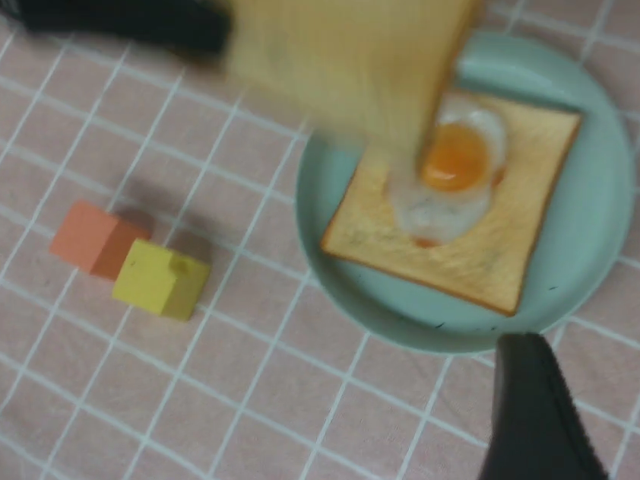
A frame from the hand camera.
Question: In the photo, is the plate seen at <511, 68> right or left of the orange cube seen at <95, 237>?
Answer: right

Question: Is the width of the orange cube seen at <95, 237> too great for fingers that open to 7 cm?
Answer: No.

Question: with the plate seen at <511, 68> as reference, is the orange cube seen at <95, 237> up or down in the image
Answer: down

